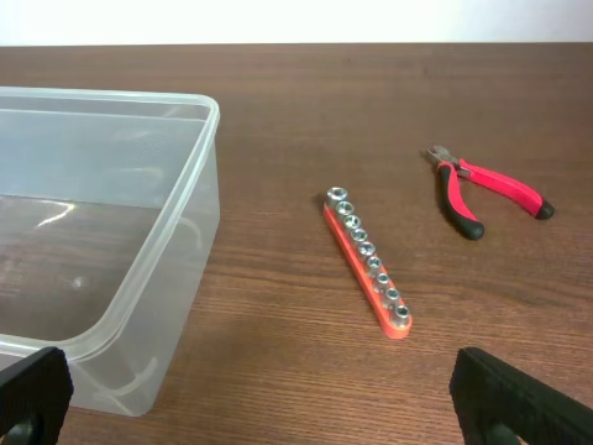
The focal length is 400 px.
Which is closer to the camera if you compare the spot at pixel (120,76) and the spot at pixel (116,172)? spot at pixel (116,172)
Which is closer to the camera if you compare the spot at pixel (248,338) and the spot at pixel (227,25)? spot at pixel (248,338)
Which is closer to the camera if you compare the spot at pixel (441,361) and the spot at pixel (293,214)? spot at pixel (441,361)
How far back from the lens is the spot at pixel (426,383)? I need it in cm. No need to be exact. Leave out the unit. 23
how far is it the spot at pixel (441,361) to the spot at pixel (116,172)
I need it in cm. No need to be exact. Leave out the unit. 27
